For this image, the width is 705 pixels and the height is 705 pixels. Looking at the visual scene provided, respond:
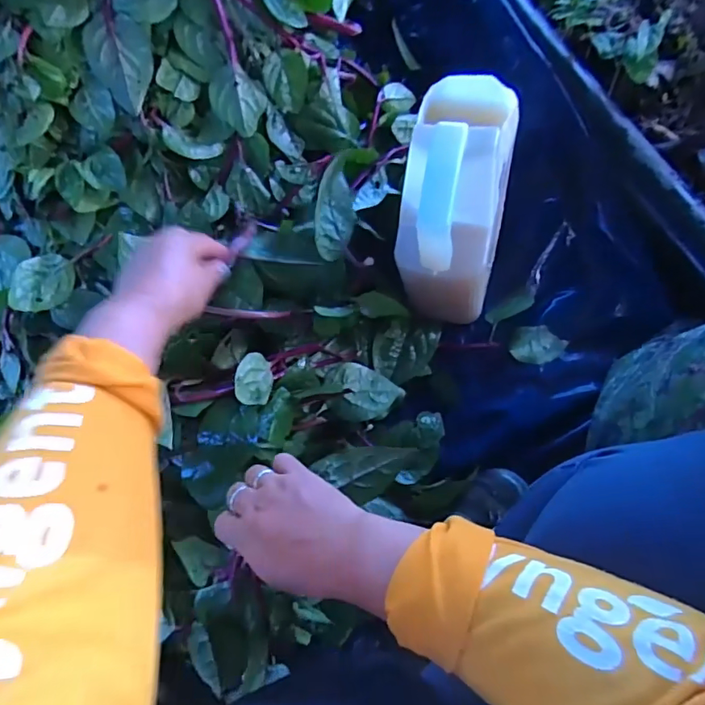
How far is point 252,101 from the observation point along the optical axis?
0.568 metres

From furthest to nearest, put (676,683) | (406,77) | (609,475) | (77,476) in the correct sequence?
(406,77) → (609,475) → (77,476) → (676,683)

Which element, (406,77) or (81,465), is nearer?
(81,465)

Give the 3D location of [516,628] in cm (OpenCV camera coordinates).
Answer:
(9.1, 15.3, 28.2)

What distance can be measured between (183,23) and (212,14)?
1.29 inches

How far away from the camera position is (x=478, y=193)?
1.642 ft

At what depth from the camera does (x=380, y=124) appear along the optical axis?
677mm

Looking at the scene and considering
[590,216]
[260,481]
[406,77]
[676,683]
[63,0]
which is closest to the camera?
[676,683]

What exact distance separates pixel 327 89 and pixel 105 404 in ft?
1.585

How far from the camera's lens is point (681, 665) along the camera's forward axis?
0.245 metres

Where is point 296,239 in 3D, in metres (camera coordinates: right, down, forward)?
(-0.066, -0.132, 0.595)

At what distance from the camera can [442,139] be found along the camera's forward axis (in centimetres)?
45.0

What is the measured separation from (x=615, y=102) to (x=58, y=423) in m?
0.751

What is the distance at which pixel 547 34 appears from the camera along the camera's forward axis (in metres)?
0.694

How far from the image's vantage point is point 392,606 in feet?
1.035

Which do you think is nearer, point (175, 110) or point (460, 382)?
point (175, 110)

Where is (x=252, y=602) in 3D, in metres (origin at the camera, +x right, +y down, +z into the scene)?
(-0.089, 0.222, 0.452)

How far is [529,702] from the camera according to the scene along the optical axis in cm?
27.9

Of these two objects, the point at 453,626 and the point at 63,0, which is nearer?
the point at 453,626

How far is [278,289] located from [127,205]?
0.203 m

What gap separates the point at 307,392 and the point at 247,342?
4.28 inches

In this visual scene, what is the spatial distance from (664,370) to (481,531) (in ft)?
0.824

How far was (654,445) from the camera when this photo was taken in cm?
35.1
